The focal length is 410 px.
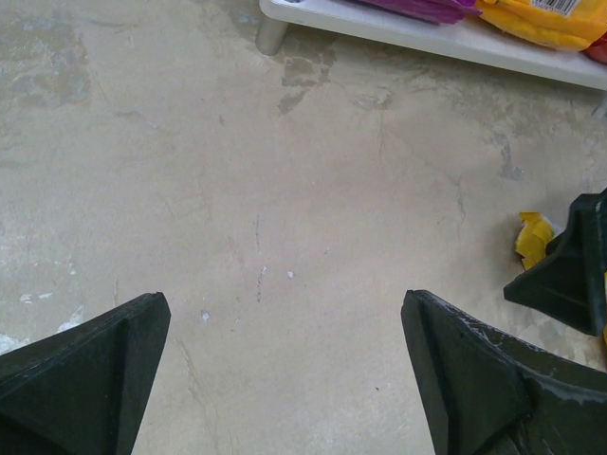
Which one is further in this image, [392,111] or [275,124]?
[392,111]

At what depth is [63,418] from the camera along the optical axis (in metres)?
0.08

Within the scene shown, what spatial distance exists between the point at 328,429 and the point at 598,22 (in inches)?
16.09

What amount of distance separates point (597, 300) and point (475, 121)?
0.23 m

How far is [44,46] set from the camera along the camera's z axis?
11.84 inches

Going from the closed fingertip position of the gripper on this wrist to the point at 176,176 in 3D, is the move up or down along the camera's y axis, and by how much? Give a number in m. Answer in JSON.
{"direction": "up", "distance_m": 0.064}

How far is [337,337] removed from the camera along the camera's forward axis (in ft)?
1.03

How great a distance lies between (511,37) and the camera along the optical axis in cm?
37.9

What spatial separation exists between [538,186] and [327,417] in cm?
32.9

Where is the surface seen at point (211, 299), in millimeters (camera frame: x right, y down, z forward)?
(-65, 51, 291)

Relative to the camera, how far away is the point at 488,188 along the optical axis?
409 millimetres

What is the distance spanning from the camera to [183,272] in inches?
11.41

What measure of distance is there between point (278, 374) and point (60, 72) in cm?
27.2

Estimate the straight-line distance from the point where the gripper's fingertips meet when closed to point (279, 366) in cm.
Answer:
16.4

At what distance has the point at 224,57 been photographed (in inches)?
13.76

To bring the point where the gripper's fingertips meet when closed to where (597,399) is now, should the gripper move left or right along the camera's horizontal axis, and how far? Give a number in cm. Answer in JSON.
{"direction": "right", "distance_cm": 4.5}

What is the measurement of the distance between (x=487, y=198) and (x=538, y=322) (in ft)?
0.42

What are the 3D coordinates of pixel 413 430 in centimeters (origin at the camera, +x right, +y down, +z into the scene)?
(8.6, 15.8, 31.3)

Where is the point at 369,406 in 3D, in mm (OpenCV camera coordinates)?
(50, 136, 307)

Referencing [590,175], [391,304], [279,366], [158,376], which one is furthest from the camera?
[590,175]

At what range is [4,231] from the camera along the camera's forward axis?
260 millimetres

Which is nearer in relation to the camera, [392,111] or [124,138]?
[124,138]

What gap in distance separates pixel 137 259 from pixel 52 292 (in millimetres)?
55

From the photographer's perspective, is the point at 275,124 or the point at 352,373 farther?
the point at 275,124

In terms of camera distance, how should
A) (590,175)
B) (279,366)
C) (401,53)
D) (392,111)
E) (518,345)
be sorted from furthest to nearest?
(590,175) > (401,53) > (392,111) > (279,366) > (518,345)

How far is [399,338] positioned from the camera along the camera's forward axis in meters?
0.33

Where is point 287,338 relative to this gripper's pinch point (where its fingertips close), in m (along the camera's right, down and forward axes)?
(-0.005, 0.056, 0.153)
